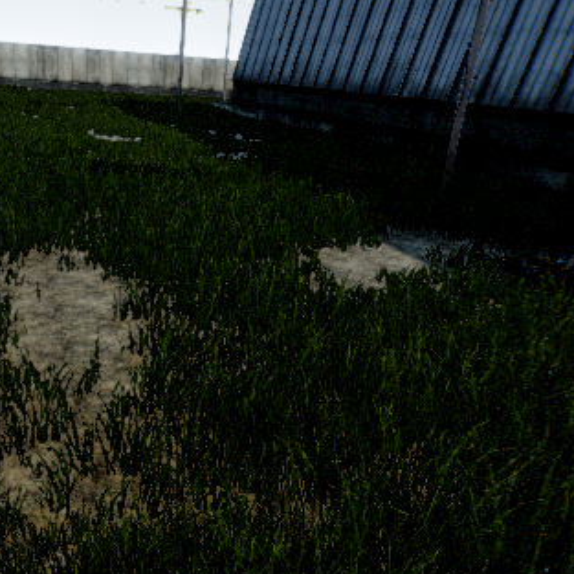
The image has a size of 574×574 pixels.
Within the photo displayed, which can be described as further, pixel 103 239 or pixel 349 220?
pixel 349 220

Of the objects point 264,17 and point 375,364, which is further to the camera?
point 264,17

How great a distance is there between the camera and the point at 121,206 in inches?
403

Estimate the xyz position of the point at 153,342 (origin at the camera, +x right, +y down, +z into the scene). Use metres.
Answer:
(-1.31, 0.53, 5.49)

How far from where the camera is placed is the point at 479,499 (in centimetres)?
342

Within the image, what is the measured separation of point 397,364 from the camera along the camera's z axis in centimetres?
531

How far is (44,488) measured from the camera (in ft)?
11.9

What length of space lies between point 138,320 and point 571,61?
16836 mm

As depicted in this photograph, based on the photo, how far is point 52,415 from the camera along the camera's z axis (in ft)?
14.4

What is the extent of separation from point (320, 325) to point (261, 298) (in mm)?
965

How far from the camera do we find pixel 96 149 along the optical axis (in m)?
17.3

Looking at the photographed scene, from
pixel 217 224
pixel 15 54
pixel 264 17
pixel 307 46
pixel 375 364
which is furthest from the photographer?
pixel 15 54

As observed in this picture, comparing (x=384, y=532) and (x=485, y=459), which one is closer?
(x=384, y=532)

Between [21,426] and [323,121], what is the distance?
26975 mm

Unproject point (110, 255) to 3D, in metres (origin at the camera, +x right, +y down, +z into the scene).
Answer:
(-2.44, -0.42, 7.76)

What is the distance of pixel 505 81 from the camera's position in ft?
66.8

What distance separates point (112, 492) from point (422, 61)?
76.8 ft

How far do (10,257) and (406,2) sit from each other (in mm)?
22958

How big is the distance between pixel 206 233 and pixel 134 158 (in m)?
7.33

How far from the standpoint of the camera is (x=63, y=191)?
36.0ft

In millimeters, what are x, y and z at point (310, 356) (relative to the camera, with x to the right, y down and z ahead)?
(170, 627, 5294)

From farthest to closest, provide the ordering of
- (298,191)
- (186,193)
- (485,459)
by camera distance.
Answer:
(298,191), (186,193), (485,459)

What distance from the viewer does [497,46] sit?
20737 millimetres
